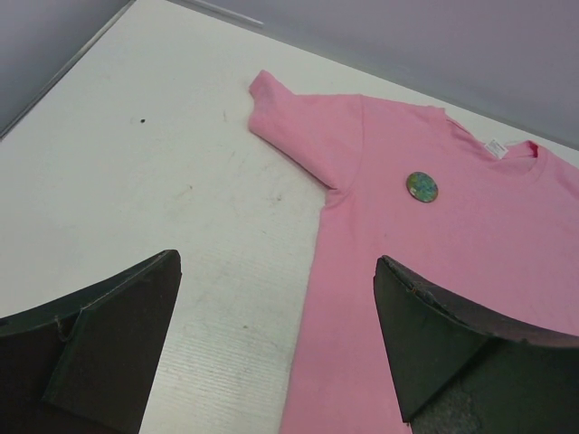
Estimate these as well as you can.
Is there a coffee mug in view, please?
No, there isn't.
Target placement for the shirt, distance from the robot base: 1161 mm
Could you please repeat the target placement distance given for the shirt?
The target placement distance is 1161 mm from the robot base.
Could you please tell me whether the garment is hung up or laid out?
Laid out flat
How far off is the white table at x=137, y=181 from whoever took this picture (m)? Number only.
0.369
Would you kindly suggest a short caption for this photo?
Pink T-shirt on a white table beneath a gripper
